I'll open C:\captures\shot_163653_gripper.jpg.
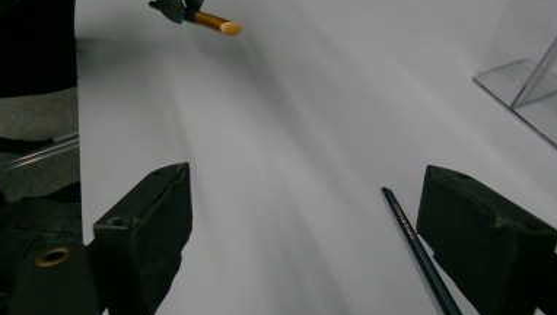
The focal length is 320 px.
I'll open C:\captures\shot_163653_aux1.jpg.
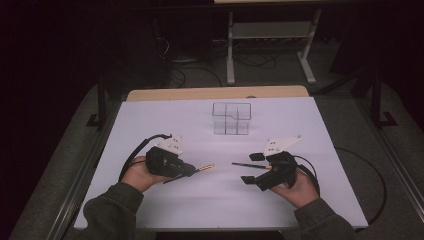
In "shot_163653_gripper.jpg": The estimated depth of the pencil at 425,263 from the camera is 18 centimeters.
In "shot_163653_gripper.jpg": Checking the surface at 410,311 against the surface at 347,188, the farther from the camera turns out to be the surface at 347,188.
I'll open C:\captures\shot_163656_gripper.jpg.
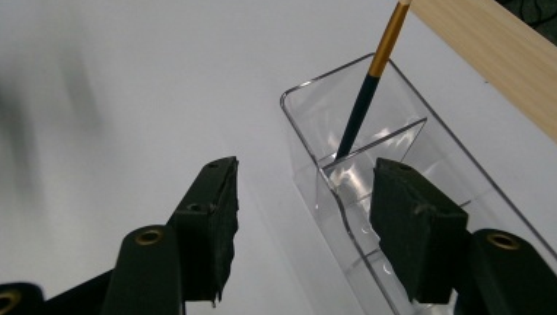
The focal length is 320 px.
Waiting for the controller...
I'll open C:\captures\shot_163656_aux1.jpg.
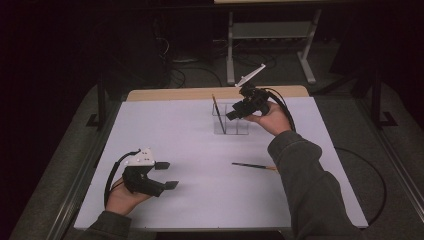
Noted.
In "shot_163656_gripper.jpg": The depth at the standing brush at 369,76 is 16 centimeters.
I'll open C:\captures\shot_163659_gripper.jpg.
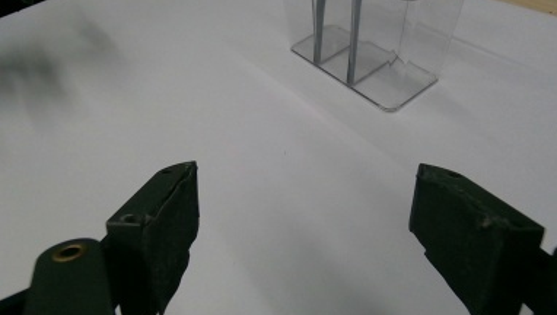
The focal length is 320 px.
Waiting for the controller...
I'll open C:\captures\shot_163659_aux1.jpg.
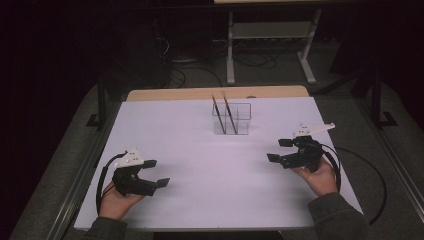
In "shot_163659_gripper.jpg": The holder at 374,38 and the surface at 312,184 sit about 10 centimeters from each other.
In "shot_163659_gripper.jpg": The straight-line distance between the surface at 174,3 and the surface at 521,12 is 38 centimeters.
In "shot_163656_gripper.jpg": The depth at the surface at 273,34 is 31 centimeters.
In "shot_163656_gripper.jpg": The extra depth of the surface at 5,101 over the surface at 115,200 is 5 centimeters.
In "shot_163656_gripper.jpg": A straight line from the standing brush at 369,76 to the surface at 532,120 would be 22 centimeters long.
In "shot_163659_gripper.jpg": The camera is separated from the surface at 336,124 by 24 centimeters.
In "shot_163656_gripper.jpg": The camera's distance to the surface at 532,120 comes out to 28 centimeters.
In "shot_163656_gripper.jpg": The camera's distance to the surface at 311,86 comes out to 16 centimeters.
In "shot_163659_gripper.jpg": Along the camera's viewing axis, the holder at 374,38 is 21 centimeters out.
